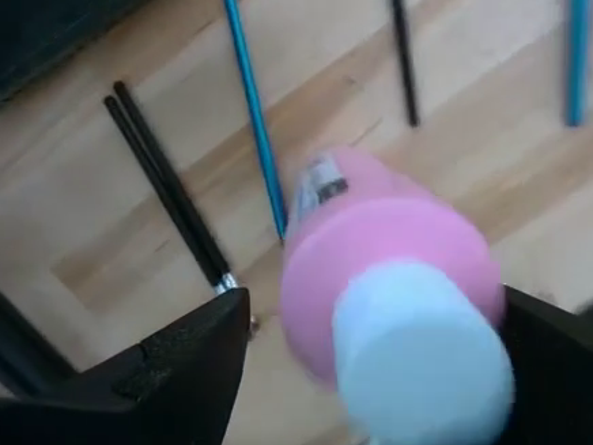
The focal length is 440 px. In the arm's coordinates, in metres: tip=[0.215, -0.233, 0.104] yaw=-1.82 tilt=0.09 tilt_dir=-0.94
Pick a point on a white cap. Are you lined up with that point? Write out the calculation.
White cap: at (425, 373)
Where the gripper would land: (371, 303)
Gap right in the picture: about 0.002 m
Gap up in the picture: about 0.009 m (as if seen from straight overhead; perspective puts the point's pixel below the landing spot)
Picture right, in the arm's axes = (cos(yaw), sin(yaw)) = (cos(-1.82), sin(-1.82)) = (-0.247, -0.969)
Picture up, in the arm's axes = (-sin(yaw), cos(yaw)) = (0.969, -0.247)
Move = gap right * picture right + gap up * picture up = 0.002 * (-0.247, -0.969) + 0.009 * (0.969, -0.247) = (0.008, -0.004) m
Goal = tip + move = (0.215, -0.233) + (0.008, -0.004) = (0.223, -0.237) m
Distance to move = sqrt(0.008^2 + (-0.004)^2) = 0.009 m
Lined up (within 0.02 m)? 0.009 < 0.02, so yes
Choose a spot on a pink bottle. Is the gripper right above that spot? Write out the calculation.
Pink bottle: at (395, 300)
Where the gripper would land: (371, 303)
Gap right in the picture: about -0.002 m
Gap up in the picture: about 0.018 m
Picture right, in the arm's axes = (cos(yaw), sin(yaw)) = (cos(-1.82), sin(-1.82)) = (-0.247, -0.969)
Picture up, in the arm's axes = (-sin(yaw), cos(yaw)) = (0.969, -0.247)
Move = gap right * picture right + gap up * picture up = -0.002 * (-0.247, -0.969) + 0.018 * (0.969, -0.247) = (0.018, -0.003) m
Goal = tip + move = (0.215, -0.233) + (0.018, -0.003) = (0.233, -0.236) m
Distance to move = sqrt(0.018^2 + (-0.003)^2) = 0.018 m
Lined up (within 0.02 m)? 0.018 < 0.02, so yes
